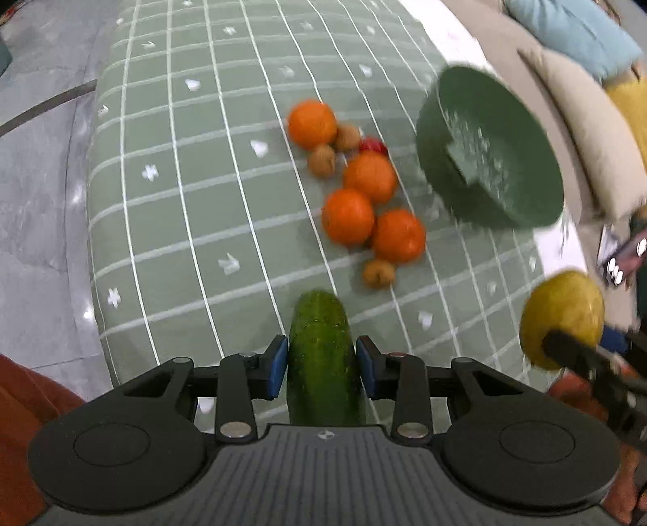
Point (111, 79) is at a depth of 20.8 cm.
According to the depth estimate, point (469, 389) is 7.3 cm from the camera.
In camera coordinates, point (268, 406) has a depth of 21.2 cm.
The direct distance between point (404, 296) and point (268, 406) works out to 14.7 cm.
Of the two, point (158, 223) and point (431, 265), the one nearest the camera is point (158, 223).
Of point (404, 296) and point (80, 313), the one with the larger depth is point (80, 313).
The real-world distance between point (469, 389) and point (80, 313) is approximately 74.8 cm.
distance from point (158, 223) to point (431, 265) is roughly 24.0 cm
